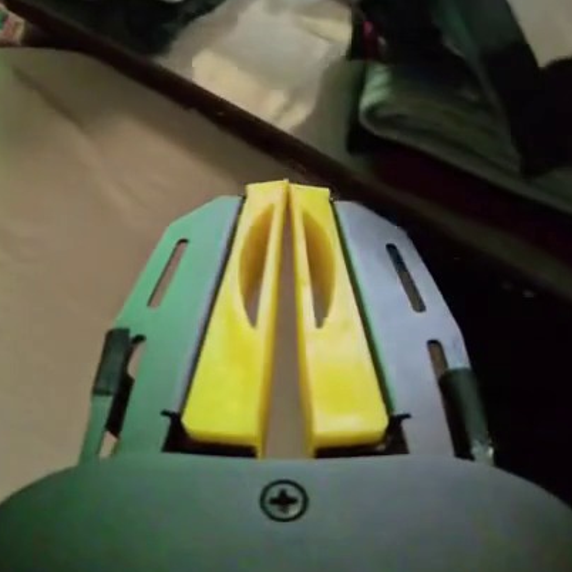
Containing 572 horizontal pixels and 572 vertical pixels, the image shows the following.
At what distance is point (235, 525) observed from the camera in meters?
0.051

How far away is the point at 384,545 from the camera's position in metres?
0.049

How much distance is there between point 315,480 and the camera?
5.6 cm

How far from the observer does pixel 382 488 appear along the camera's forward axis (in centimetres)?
5.4

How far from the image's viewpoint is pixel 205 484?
0.055m

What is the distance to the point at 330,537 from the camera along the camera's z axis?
1.97 inches
